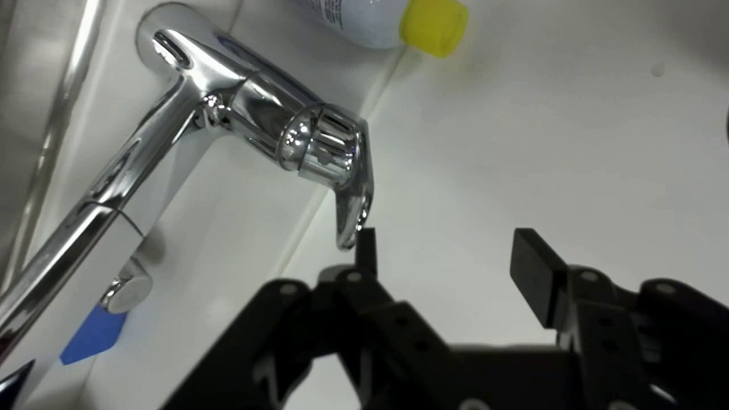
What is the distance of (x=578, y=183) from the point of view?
0.885ft

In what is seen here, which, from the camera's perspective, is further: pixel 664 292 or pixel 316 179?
pixel 316 179

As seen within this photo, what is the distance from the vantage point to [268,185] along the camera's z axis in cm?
35.5

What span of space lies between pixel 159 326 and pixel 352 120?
317 mm

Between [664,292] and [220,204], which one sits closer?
[664,292]

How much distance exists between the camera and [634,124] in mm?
254

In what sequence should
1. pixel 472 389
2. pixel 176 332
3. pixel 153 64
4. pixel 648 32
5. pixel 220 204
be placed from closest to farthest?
pixel 472 389
pixel 648 32
pixel 153 64
pixel 220 204
pixel 176 332

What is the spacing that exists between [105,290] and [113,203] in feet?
0.160

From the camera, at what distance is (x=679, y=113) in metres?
0.243

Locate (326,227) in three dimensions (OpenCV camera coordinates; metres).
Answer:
(-0.035, 0.017, 0.351)

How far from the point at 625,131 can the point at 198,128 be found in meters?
0.270

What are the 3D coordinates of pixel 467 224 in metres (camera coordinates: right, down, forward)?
(0.072, 0.013, 0.303)

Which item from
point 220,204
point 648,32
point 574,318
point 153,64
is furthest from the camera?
point 220,204

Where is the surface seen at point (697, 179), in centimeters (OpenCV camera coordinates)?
(19.1, -1.6, 24.3)

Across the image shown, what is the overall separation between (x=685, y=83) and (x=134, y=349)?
0.534 metres

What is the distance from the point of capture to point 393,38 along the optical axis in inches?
10.06

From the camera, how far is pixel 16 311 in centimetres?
20.1

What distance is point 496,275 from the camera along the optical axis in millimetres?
297

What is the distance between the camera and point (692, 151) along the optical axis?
24.2 cm

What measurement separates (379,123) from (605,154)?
0.157 m

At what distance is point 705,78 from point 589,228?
0.104 meters

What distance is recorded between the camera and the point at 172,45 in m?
0.298

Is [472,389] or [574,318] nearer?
[472,389]
